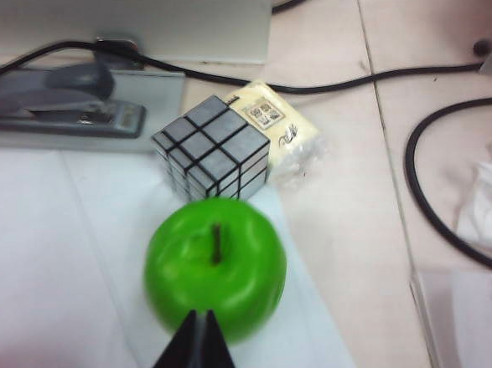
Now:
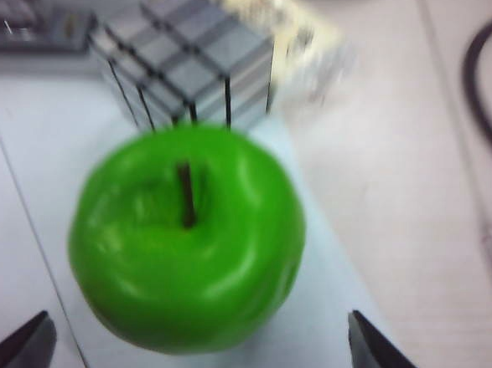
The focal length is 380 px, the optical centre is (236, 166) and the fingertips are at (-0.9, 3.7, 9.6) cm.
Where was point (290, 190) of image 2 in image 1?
[277, 242]
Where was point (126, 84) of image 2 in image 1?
[175, 168]
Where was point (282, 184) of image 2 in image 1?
[272, 238]
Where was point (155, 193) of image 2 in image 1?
[197, 242]
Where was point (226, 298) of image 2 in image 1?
[238, 306]
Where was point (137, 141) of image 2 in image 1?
[188, 208]
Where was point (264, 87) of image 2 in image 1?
[263, 168]
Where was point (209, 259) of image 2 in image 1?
[228, 283]
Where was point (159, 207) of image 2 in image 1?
[198, 251]
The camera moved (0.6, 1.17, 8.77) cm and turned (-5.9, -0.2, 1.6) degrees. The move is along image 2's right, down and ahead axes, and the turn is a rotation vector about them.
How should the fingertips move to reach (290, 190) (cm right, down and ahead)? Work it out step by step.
Match in image 1: (277, 242)
Lens distortion: small
Corrected for the turn = (277, 242) rotated by (5.9, 0.2, -1.6) degrees = (279, 201)
Shift in x = 279 - 290 = -11 px
Pixels from centre = 279 - 236 = 43 px
Depth = (focal length * move right - pixels from centre * move ahead) / shift = (380 * 0.6 - 43 * 8.77) / (-11) = (228 - 377.11) / (-11) = -149.11 / (-11) = 13.6 cm
Right of the camera = (x - centre x) * depth / focal length = (290 - 236) * 13.6 / 380 = 1.9 cm
Down from the camera = (y - centre y) * depth / focal length = (190 - 166) * 13.6 / 380 = 0.9 cm
Offset = (right, down, depth) - fingertips = (1.9, 0.9, 13.6) - (-0.9, 3.7, 9.6) = (2.8, -2.8, 4.0) cm
Between the fingers? no
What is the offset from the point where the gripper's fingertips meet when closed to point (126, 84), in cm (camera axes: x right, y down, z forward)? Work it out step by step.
Match in image 1: (175, 168)
Lens distortion: small
Corrected for the turn = (175, 168) rotated by (5.9, 0.2, -1.6) degrees = (176, 130)
Shift in x = 176 - 126 = 50 px
Pixels from centre = 176 - 236 = -60 px
Depth = (focal length * move right - pixels from centre * move ahead) / shift = (380 * 0.6 - (-60) * 8.77) / 50 = (228 - (-526.2)) / 50 = 754.2 / 50 = 15.1 cm
Right of the camera = (x - centre x) * depth / focal length = (126 - 236) * 15.1 / 380 = -4.4 cm
Down from the camera = (y - centre y) * depth / focal length = (84 - 166) * 15.1 / 380 = -3.3 cm
Offset = (right, down, depth) - fingertips = (-4.4, -3.3, 15.1) - (-0.9, 3.7, 9.6) = (-3.5, -7.0, 5.5) cm
Between the fingers? no
